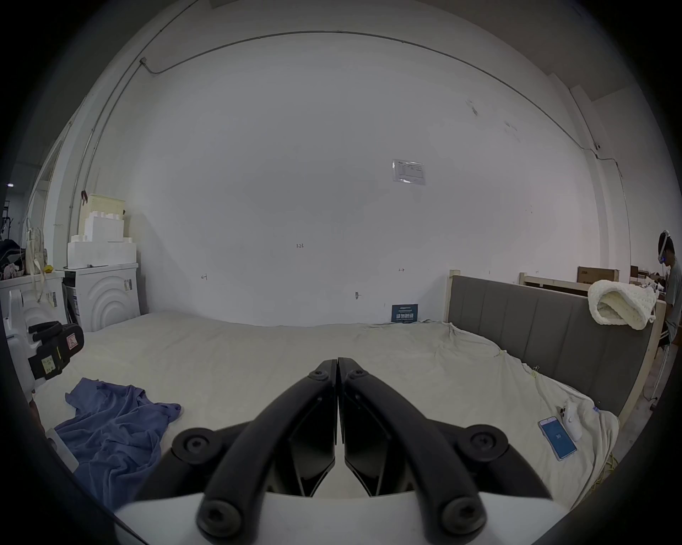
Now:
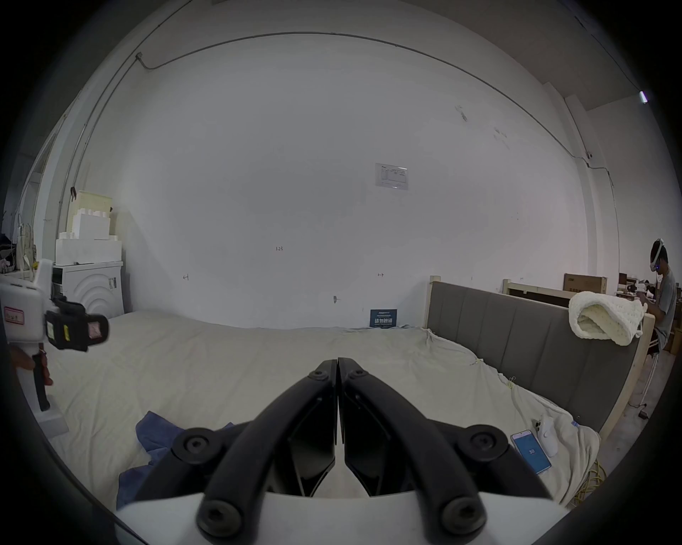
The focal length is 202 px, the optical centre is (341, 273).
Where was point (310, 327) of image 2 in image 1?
[332, 323]
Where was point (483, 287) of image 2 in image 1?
[503, 280]
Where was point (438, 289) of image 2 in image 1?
[458, 283]
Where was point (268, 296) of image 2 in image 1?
[289, 294]
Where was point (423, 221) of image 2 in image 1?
[441, 216]
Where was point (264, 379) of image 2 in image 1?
[293, 377]
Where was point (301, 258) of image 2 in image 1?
[322, 255]
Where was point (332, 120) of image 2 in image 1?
[347, 117]
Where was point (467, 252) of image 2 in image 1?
[485, 246]
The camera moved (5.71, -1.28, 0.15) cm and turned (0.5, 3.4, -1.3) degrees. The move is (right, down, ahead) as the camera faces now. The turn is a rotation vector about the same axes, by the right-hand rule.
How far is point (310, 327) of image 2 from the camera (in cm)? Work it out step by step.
Same point in image 1: (332, 323)
Lens distortion: small
With the camera's turn undone = (332, 323) rotated by (-0.5, -3.4, 1.3) degrees = (319, 325)
Parallax in x = 319 − 310 = 9 px, too small to triangulate
Depth by eye ≈ 115.8 cm
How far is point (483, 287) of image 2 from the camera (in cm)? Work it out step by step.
Same point in image 1: (503, 280)
Lens distortion: too large to triangulate
Depth by eye ≈ 133.8 cm
